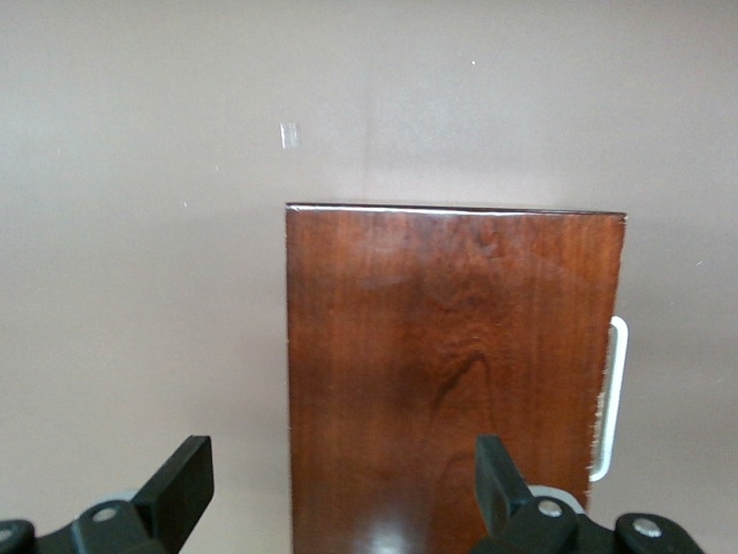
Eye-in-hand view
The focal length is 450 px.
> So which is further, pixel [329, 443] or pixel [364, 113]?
pixel [364, 113]
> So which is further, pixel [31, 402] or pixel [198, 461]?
pixel [31, 402]
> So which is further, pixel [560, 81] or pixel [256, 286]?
pixel [256, 286]
